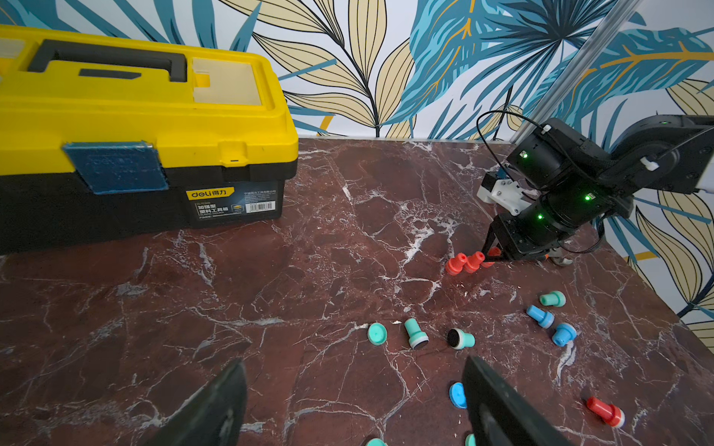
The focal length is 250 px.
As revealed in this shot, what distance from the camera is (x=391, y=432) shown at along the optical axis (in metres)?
0.296

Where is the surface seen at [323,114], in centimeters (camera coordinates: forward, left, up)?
(58.6, 7.7, 23.3)

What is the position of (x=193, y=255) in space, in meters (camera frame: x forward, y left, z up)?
(0.354, 0.228, -0.043)

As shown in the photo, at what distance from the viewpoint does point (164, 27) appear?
0.391m

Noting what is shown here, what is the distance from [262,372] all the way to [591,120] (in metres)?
0.965

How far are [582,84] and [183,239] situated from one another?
1027 millimetres

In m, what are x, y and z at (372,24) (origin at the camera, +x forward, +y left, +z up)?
(0.485, -0.031, 0.354)

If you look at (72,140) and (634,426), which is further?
(634,426)

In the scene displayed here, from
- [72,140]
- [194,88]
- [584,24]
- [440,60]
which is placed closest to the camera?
[72,140]

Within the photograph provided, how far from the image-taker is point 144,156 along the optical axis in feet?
0.825

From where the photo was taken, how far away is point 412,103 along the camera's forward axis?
647 mm

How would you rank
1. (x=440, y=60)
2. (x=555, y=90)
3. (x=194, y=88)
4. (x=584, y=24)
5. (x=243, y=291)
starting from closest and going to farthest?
(x=194, y=88)
(x=243, y=291)
(x=440, y=60)
(x=584, y=24)
(x=555, y=90)

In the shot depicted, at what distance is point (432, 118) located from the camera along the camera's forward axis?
705 millimetres

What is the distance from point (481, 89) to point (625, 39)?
0.346m

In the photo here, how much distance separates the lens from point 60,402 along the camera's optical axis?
24.2 cm

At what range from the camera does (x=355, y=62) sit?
526 millimetres

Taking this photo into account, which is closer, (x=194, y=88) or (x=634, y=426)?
(x=194, y=88)

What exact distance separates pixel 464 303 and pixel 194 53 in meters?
0.515

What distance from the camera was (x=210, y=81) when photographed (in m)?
0.298

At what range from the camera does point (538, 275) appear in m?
0.512

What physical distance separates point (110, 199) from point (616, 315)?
2.747ft

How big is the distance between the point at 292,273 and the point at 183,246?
15.5 centimetres

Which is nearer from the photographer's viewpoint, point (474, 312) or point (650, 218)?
point (474, 312)
